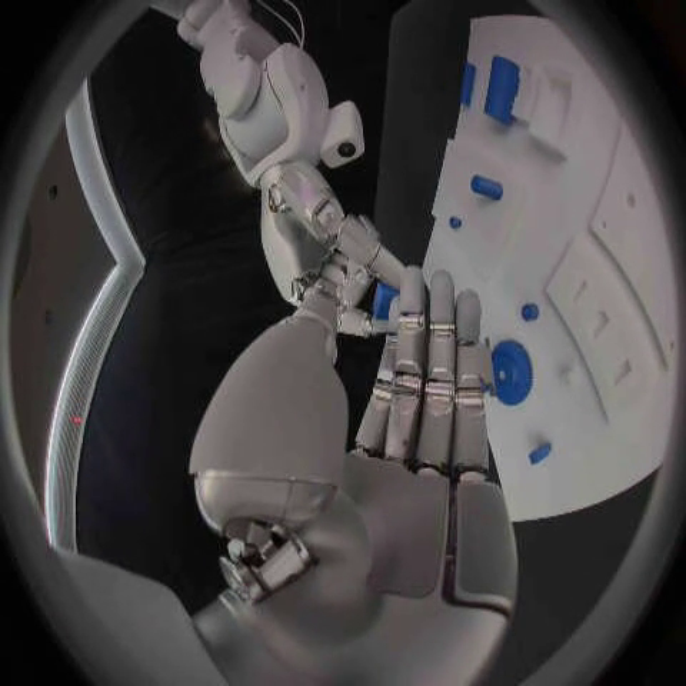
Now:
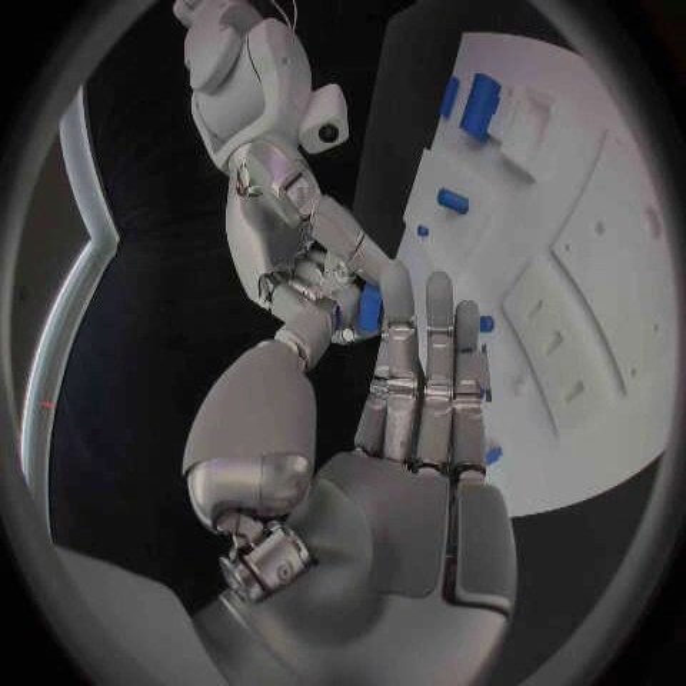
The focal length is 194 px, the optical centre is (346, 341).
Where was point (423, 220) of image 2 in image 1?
[455, 211]
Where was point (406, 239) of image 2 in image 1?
[437, 233]
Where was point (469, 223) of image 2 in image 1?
[503, 209]
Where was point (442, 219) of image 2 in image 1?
[475, 208]
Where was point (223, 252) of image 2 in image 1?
[249, 266]
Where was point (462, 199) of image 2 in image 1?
[495, 184]
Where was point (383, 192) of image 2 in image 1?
[407, 189]
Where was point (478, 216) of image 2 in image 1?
[511, 201]
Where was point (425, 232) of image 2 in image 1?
[457, 223]
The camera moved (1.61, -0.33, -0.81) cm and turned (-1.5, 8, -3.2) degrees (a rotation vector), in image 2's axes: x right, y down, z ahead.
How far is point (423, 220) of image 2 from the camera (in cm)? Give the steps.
In image 1: (455, 211)
Lens distortion: too large to triangulate
Estimated depth: about 25.3 cm
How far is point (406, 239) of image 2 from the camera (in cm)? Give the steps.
In image 1: (437, 233)
Lens distortion: too large to triangulate
Estimated depth: about 33.0 cm
